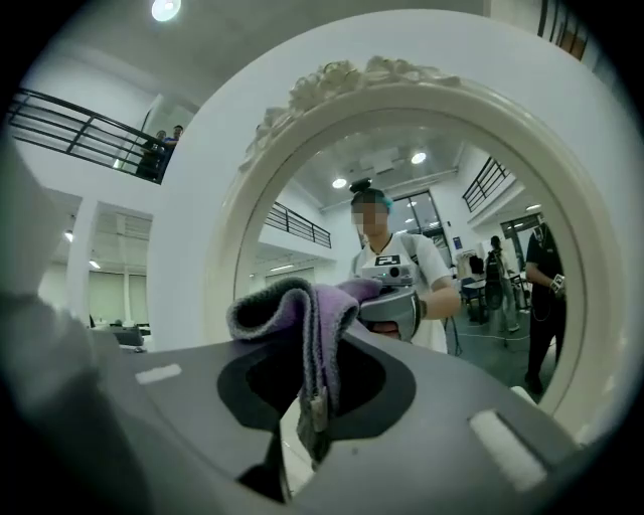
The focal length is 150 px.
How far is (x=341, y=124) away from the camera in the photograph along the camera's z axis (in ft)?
0.56

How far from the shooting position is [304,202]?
540.2cm

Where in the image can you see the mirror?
[442,252]

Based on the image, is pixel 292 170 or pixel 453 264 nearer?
pixel 292 170

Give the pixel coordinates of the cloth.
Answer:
(302, 317)

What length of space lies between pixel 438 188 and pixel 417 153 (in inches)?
75.26

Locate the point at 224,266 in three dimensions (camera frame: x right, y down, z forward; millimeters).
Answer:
(-147, 20, 209)

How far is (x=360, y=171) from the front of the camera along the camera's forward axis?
488.5 centimetres

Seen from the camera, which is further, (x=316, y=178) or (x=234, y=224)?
(x=316, y=178)

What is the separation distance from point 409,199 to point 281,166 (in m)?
6.95

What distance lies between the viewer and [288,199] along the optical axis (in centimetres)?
456.0

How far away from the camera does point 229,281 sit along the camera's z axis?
21.8cm

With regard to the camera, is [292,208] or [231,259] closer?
[231,259]

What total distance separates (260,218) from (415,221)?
6631 millimetres

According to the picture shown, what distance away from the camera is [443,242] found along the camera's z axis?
4.91 m

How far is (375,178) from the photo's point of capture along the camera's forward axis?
16.843 ft

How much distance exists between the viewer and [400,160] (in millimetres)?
4416

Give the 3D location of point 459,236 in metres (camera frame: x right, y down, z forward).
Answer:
(5.151, -0.599, 4.523)

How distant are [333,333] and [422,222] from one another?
673.8cm
